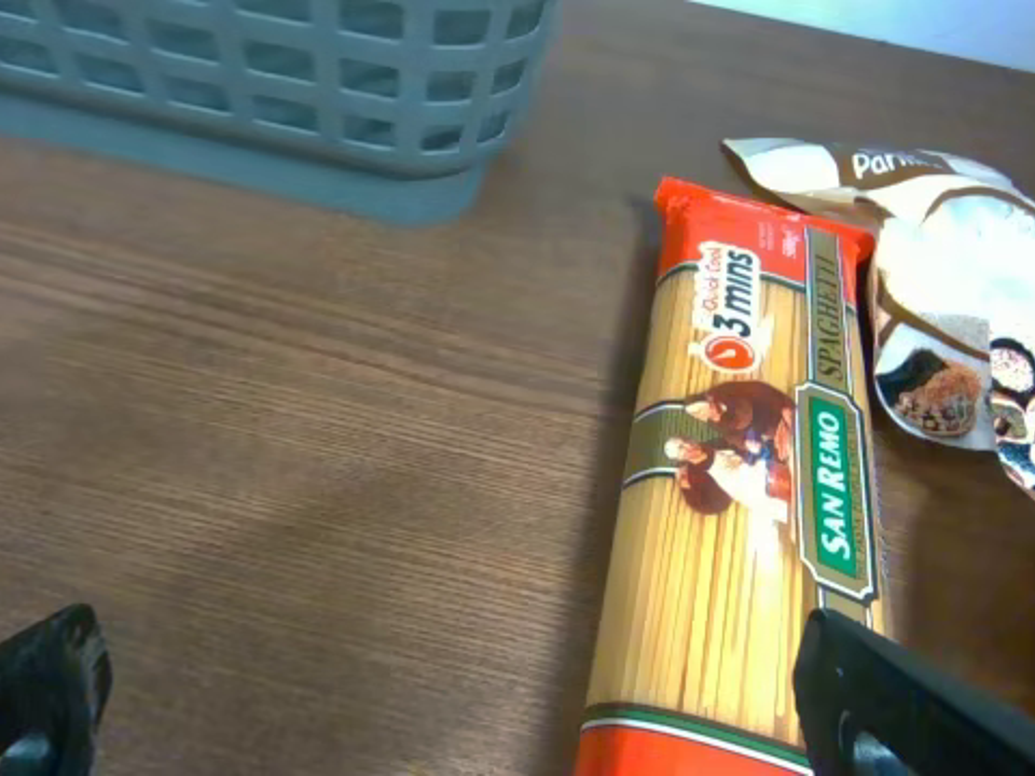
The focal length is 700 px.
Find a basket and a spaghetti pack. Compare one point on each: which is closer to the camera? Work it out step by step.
Basket: at (341, 104), depth ≈ 26.7 cm
Spaghetti pack: at (744, 539), depth ≈ 20.5 cm
Depths: 20.5 < 26.7
Closer to the camera: spaghetti pack
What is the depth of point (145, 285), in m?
0.28
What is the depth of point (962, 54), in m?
0.53
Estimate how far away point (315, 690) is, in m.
0.20
